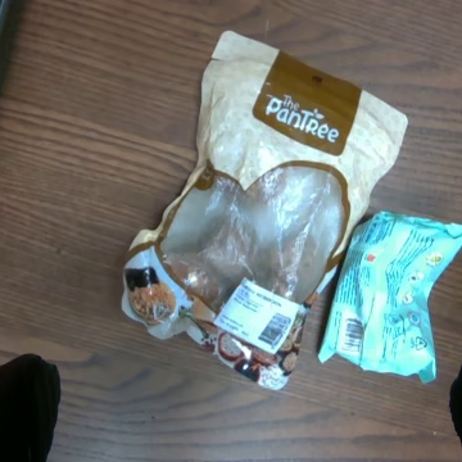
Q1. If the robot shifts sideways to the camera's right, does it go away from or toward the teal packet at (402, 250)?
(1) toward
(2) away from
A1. 1

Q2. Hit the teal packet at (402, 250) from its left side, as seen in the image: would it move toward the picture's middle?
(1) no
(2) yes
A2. 1

